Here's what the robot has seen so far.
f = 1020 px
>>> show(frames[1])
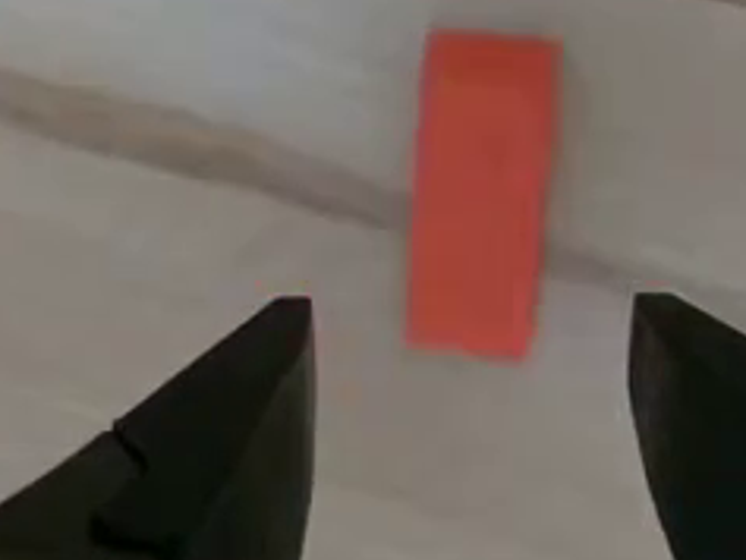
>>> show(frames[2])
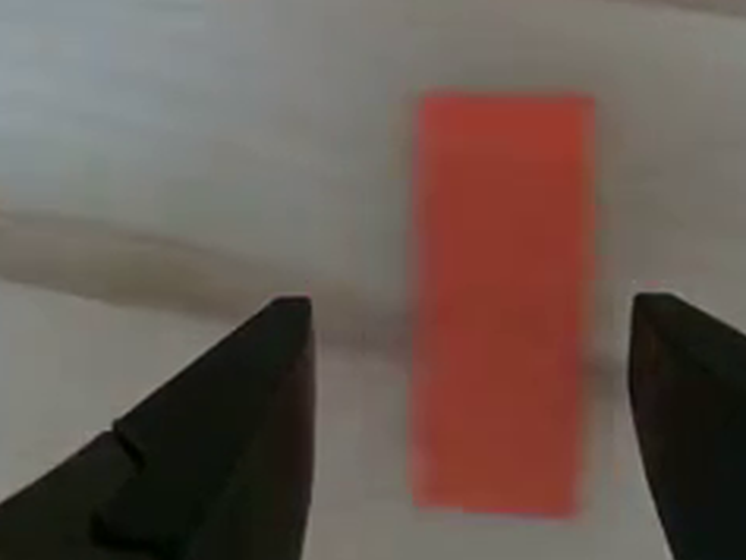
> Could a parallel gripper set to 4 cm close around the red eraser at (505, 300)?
yes
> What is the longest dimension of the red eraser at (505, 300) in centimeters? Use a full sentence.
Physically, the red eraser at (505, 300) is about 5.4 cm in length.
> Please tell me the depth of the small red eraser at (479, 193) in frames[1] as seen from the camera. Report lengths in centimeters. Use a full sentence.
In camera coordinates, the small red eraser at (479, 193) in frames[1] has a depth of 15.7 cm.
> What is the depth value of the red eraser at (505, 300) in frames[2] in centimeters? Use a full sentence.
The red eraser at (505, 300) in frames[2] sits 12.7 cm from the camera.
